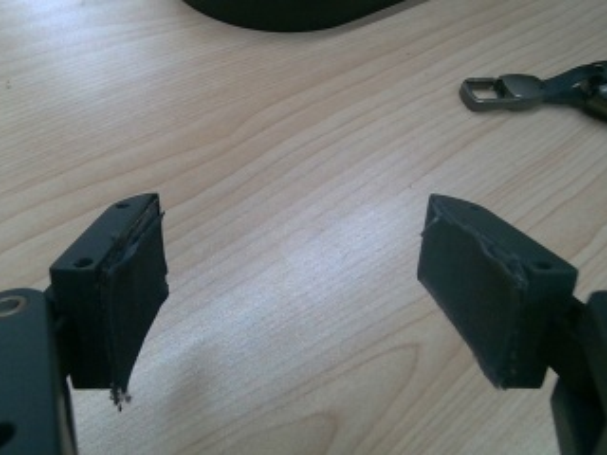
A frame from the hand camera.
(1) quick q: the point at (x=219, y=433) under 3 inches from the cam? True or false?
Solution: False
(2) Is the camera more than 8 inches away from the point at (x=560, y=69)? True or false?
Solution: True
(3) Measure how far the point at (x=258, y=182) and the point at (x=408, y=279) are from each other. I need it in inches. Round it.
Solution: 3
(4) Which is the far one, the point at (x=35, y=419) or the point at (x=118, y=169)?
Solution: point at (x=118, y=169)
(5) Figure out whether the point at (x=408, y=279) or the point at (x=571, y=97) is nearer the camera.
Solution: point at (x=408, y=279)
(6) In this image, is the point at (x=258, y=182) over 20 inches away from the camera? True or false?
Solution: False
